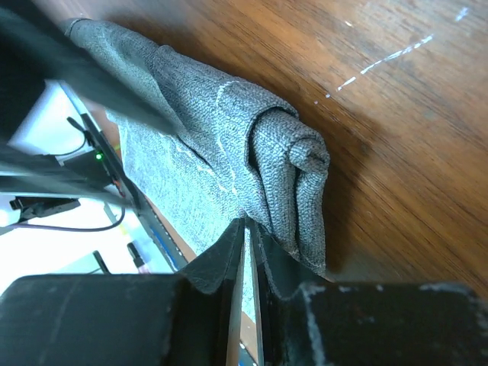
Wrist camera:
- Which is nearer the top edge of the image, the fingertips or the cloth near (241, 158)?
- The cloth near (241, 158) is nearer the top of the image than the fingertips.
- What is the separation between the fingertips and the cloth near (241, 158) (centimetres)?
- Something like 5 cm.
